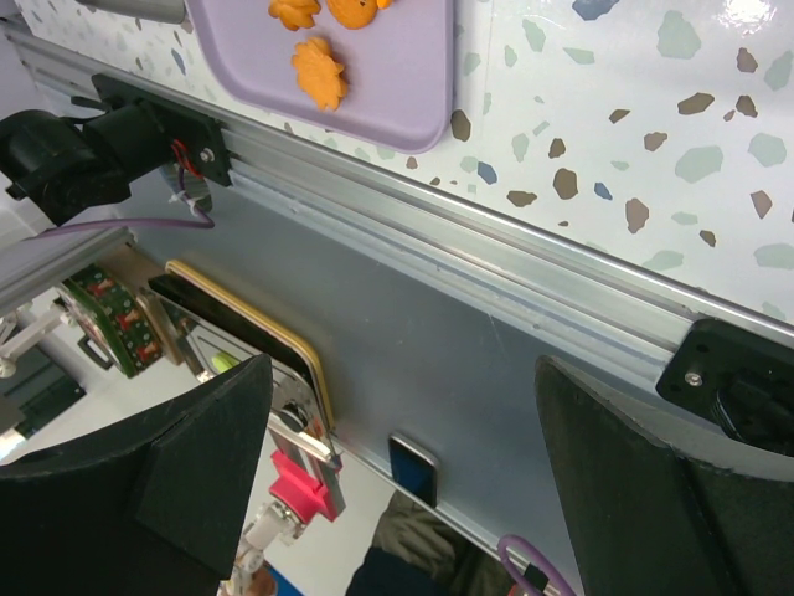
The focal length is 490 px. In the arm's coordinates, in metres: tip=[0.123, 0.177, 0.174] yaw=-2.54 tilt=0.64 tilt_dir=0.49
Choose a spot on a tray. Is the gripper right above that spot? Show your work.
Tray: at (395, 58)
Going straight down, the gripper lands at: (604, 144)
Error right in the image ≈ -0.128 m
Error up in the image ≈ 0.015 m
Image right, in the arm's axes = (cos(yaw), sin(yaw)) = (cos(-2.54), sin(-2.54)) = (-0.824, -0.566)
Image up, in the arm's axes = (-sin(yaw), cos(yaw)) = (0.566, -0.824)
Move = error right × image right + error up × image up = -0.128 × (-0.824, -0.566) + 0.015 × (0.566, -0.824) = (0.114, 0.060) m
New position = tip + move = (0.123, 0.177) + (0.114, 0.060) = (0.237, 0.237) m
Distance to move = √(0.114² + 0.060²) = 0.129 m
Lined up (within 0.02 m)? 0.129 ≥ 0.02, so no
